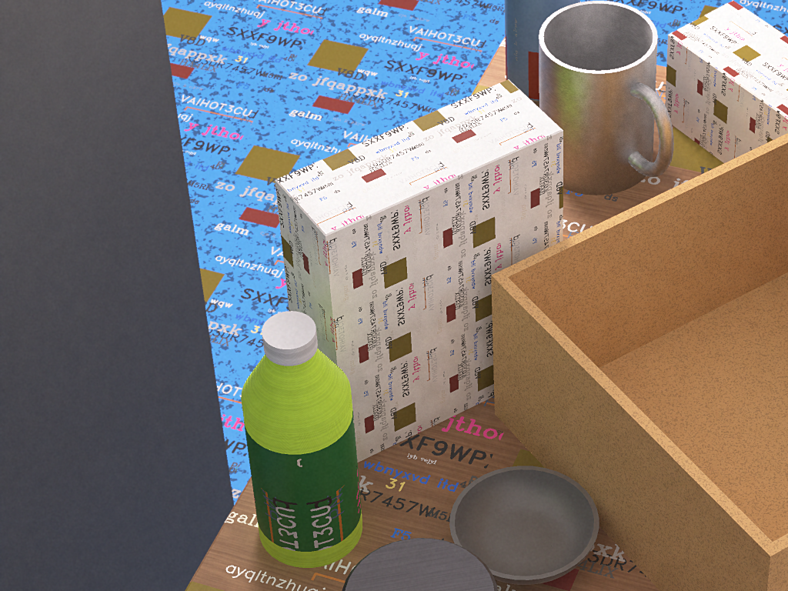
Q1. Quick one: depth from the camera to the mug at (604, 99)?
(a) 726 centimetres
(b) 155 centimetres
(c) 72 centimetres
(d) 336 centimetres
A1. (b)

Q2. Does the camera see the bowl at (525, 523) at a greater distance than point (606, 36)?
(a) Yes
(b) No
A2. (b)

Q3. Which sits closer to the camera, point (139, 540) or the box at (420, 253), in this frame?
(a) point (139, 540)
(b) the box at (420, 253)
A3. (b)

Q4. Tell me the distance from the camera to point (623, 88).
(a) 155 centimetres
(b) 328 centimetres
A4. (a)

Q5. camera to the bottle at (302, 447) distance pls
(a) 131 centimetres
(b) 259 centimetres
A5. (a)

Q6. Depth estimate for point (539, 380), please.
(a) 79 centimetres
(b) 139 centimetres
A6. (b)

